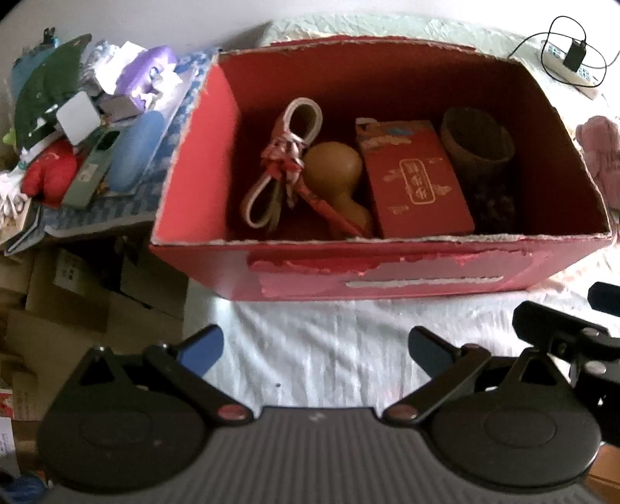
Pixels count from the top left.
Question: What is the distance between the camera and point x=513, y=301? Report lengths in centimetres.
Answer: 23.4 cm.

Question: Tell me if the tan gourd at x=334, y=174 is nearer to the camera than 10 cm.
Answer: No.

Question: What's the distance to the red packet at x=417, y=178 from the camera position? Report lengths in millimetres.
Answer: 237 mm.

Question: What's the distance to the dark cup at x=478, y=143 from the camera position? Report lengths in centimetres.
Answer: 26.4 cm.

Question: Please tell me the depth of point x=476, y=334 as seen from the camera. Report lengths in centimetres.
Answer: 23.0 cm.

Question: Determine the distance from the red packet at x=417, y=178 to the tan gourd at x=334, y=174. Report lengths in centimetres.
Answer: 7.2 cm.

